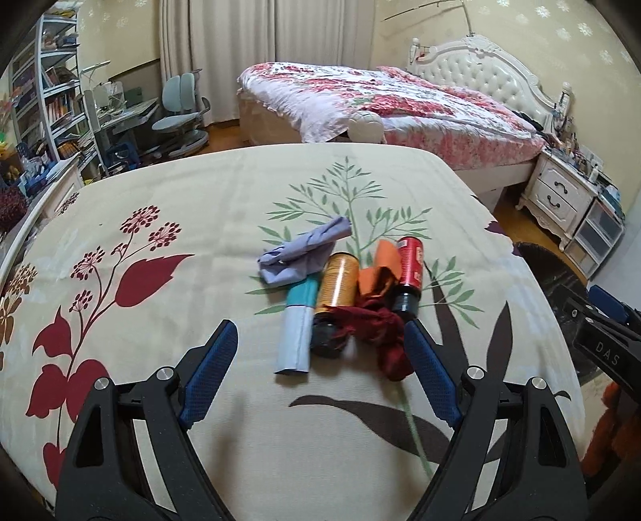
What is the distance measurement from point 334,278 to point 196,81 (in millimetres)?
2668

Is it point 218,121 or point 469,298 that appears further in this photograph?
point 218,121

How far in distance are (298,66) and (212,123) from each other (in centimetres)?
131.4

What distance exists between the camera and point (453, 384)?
67 millimetres

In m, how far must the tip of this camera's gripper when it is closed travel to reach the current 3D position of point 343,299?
0.03

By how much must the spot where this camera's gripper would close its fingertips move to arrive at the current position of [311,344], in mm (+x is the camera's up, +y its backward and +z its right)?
(-16, -11, -6)

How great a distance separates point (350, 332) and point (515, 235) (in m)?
1.71

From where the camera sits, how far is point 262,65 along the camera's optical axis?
1.45m

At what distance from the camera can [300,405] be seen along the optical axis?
0.407 feet

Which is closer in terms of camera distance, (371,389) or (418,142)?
(371,389)

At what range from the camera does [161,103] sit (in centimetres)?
177.7

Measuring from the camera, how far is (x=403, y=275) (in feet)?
0.54

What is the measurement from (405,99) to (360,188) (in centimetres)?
66.5

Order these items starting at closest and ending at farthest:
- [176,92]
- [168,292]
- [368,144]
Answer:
[168,292] < [368,144] < [176,92]

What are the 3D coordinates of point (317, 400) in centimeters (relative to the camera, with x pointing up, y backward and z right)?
(-8.2, -12.7, -0.2)

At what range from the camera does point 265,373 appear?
0.14 m

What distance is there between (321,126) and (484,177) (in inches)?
36.34

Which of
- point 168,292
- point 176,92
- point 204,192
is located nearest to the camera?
point 168,292

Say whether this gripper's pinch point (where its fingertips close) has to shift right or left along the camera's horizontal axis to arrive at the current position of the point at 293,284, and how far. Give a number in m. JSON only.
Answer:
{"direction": "left", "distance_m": 0.019}

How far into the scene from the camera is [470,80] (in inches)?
63.05

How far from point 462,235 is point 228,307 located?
0.772 feet

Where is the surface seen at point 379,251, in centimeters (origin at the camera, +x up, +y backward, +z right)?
(0.5, -16.5, 3.9)

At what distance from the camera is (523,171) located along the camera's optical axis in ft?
3.94

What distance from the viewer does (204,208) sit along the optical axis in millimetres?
251

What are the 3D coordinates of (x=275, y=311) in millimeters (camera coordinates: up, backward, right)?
(-37, -167, -32)

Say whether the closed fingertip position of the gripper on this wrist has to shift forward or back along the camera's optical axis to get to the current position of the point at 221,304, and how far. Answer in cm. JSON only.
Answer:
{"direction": "forward", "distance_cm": 3.8}

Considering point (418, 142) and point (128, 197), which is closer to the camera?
point (128, 197)
